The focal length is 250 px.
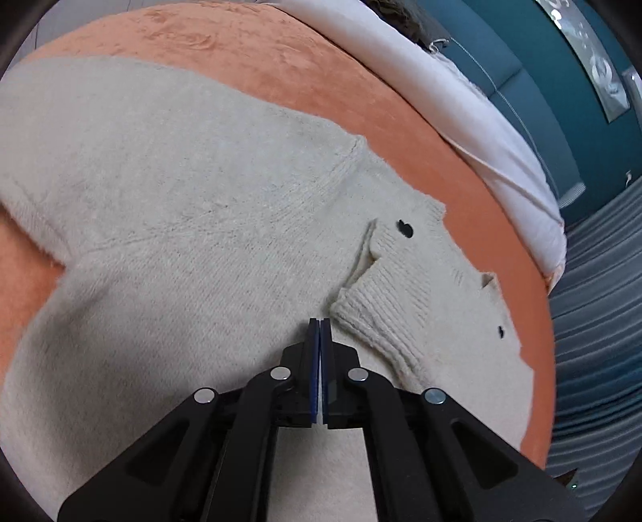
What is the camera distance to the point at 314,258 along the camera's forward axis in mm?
139

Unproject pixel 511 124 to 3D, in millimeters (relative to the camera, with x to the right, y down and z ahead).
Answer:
(1142, -817, 968)

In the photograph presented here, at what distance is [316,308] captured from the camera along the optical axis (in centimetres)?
13.1

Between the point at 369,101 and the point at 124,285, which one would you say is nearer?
the point at 124,285

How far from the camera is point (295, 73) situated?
0.25m

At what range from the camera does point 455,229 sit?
1.006ft

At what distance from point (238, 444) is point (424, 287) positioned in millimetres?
176

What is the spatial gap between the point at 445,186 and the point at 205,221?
14.87 inches

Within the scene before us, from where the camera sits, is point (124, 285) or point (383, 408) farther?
point (124, 285)

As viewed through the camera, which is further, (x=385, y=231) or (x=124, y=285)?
(x=385, y=231)

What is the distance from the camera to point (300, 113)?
0.18m

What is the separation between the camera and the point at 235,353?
0.10 metres

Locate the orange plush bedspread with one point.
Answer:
(257, 52)

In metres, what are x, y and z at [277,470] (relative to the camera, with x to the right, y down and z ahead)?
(-0.021, 0.100, 0.085)

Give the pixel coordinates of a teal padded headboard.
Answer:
(533, 108)

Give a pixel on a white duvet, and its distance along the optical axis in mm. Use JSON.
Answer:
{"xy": [461, 120], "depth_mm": 484}

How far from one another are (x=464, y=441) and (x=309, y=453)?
0.08m

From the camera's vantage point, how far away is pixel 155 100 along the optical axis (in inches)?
4.85

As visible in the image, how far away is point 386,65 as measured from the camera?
439 mm

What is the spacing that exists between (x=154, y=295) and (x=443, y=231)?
0.901 feet
